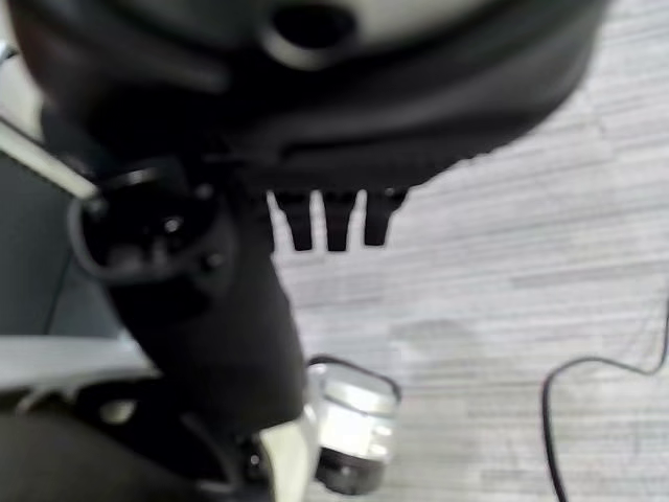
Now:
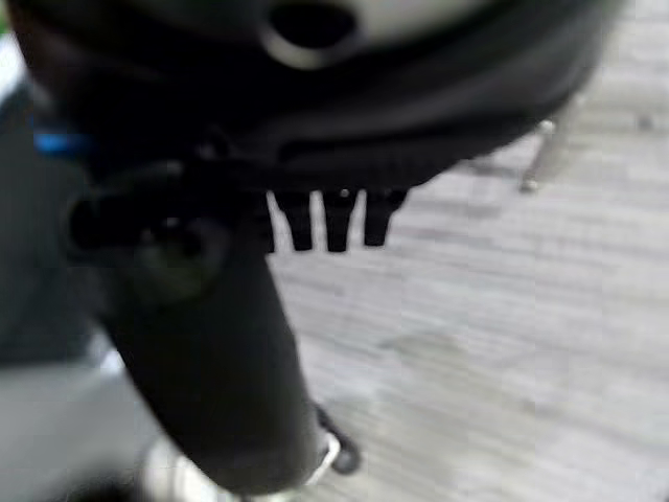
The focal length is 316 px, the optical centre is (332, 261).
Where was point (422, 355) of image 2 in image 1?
[414, 285]
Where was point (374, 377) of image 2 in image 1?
[380, 322]
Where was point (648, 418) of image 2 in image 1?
[614, 255]
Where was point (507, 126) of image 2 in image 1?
on the gripper
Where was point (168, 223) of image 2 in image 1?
on the gripper
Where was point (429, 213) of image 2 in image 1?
hidden
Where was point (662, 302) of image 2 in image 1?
[586, 165]
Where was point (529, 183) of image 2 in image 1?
hidden
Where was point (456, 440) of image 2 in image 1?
[470, 342]
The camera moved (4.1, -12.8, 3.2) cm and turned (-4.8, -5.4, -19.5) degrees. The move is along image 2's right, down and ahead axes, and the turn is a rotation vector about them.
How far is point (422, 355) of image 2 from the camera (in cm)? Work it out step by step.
Match in image 1: (414, 285)
Lens distortion: small
With the camera's turn undone = (414, 285) rotated by (4.8, 5.4, 19.5) degrees = (437, 291)
Parallax in y = 291 - 355 = -64 px
Pixels from centre = 291 - 261 = 30 px
Depth = (focal length * move down - pixels from centre * move ahead) / parallax = (316 * (-12.8) - 30 * 3.2) / (-64) = (-4044.8 - 96) / (-64) = -4140.8 / (-64) = 64.7 cm
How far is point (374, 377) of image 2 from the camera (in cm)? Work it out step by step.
Match in image 1: (380, 322)
Lens distortion: small
With the camera's turn undone = (380, 322) rotated by (4.8, 5.4, 19.5) degrees = (391, 314)
Parallax in y = 314 - 377 = -63 px
Pixels from centre = 314 - 261 = 53 px
Depth = (focal length * move down - pixels from centre * move ahead) / parallax = (316 * (-12.8) - 53 * 3.2) / (-63) = (-4044.8 - 169.6) / (-63) = -4214.4 / (-63) = 66.9 cm
